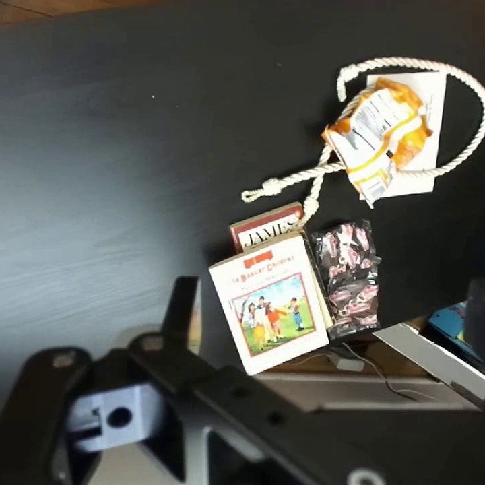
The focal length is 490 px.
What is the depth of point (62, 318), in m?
0.66
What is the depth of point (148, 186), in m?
0.64
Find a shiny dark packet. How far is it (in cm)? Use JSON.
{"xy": [346, 253], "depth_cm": 73.8}
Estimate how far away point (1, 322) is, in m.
0.64
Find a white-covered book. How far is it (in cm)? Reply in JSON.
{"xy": [275, 309], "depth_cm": 71.2}
